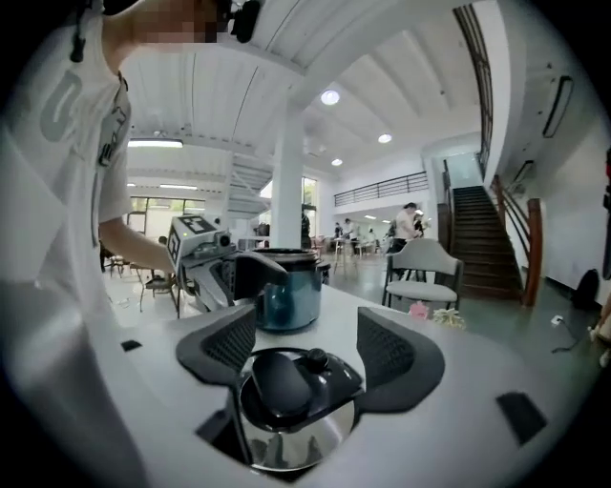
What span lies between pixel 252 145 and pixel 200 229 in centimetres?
317.8

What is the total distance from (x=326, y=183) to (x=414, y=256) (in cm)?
739.1

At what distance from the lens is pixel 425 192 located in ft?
14.587

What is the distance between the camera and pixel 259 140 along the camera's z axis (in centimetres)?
242.4

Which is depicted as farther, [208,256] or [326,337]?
[326,337]

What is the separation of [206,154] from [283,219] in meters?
3.161

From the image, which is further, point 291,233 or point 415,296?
point 291,233

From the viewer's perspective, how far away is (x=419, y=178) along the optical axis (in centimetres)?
459.0

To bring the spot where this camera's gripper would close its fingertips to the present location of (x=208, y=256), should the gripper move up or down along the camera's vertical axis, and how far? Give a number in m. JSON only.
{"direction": "up", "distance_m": 0.026}

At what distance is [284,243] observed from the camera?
1.309 metres

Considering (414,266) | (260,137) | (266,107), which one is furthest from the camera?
(260,137)

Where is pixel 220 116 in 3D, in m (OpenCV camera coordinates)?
(-1.346, -1.952, 1.674)

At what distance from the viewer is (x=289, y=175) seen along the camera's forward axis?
4.352 ft

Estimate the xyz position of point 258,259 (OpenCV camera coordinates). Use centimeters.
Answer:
(-7.3, 3.2, 21.8)

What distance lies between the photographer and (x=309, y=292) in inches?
13.96

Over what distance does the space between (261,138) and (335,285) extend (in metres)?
2.974

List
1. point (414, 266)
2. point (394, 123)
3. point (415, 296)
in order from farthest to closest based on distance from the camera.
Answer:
point (394, 123) > point (414, 266) > point (415, 296)

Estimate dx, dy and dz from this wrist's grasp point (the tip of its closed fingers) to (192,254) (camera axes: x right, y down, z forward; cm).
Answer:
(-16.3, -3.0, 7.9)

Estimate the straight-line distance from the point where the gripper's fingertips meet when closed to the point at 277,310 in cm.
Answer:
25.3

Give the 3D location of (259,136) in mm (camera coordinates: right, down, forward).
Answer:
(-855, -1929, 2309)

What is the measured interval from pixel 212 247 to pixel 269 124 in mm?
2496

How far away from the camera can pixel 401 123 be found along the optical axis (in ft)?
14.305

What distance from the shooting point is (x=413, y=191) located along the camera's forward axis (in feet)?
15.830

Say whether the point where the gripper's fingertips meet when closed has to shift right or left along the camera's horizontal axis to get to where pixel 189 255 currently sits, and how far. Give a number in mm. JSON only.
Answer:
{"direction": "left", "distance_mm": 165}

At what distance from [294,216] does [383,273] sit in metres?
2.898

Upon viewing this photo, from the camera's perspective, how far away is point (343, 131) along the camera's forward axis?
5367 mm

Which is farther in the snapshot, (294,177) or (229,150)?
(229,150)
